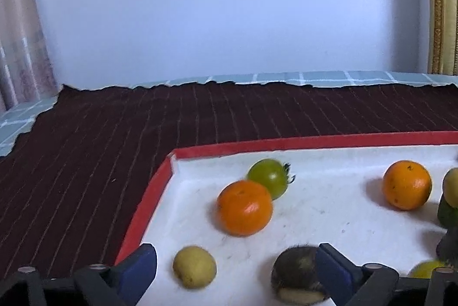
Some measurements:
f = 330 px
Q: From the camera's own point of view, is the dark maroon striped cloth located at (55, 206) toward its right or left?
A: left
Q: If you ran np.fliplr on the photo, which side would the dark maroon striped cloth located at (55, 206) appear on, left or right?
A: right
